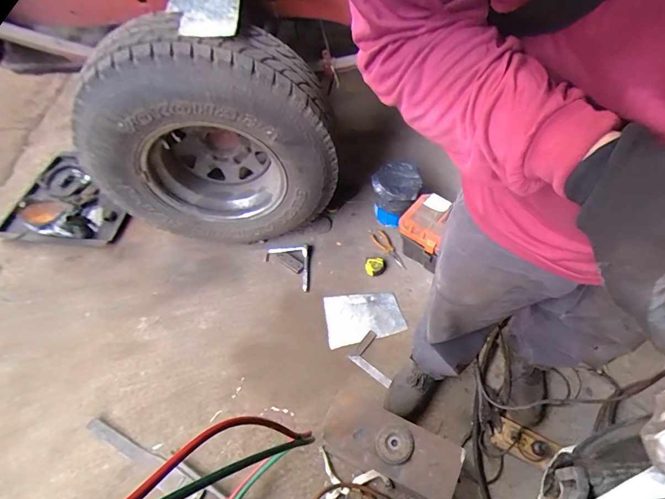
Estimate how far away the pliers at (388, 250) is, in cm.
147.4
